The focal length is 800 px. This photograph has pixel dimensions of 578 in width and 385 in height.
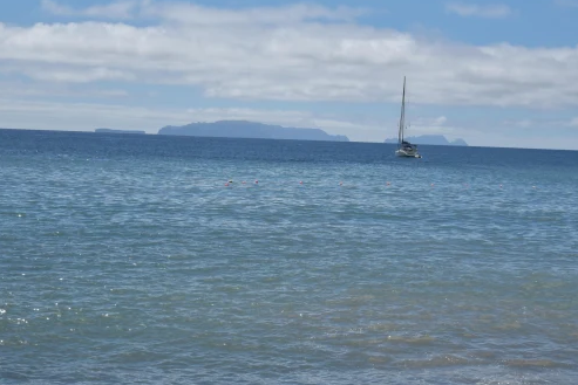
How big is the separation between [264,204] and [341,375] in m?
23.6

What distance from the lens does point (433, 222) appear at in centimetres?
2976

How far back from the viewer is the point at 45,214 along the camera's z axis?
26.9 metres

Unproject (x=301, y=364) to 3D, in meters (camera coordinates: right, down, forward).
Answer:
(0.19, 2.48, 11.39)

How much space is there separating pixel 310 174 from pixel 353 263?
1755 inches

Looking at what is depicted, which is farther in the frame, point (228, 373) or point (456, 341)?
point (456, 341)

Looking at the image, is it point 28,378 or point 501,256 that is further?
point 501,256

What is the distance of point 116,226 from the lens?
976 inches

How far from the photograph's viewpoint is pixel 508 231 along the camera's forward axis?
28.1 metres

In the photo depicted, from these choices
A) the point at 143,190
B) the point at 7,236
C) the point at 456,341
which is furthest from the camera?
the point at 143,190

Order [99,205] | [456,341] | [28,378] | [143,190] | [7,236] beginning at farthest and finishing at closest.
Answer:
[143,190] → [99,205] → [7,236] → [456,341] → [28,378]

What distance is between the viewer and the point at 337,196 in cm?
4108

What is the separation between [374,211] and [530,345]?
20.7m

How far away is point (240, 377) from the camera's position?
1076cm

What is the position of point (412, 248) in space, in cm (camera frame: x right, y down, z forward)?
(350, 161, 2276)

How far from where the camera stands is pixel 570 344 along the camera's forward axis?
12986 mm

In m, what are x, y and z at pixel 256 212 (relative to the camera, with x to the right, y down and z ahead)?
(-1.27, 0.77, 30.71)

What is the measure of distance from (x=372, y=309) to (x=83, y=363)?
5.75m

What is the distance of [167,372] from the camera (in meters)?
10.8

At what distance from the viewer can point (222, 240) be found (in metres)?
22.8

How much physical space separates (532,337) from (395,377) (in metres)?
3.49

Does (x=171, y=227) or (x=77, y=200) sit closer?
(x=171, y=227)

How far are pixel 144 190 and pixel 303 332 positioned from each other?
28.4 meters
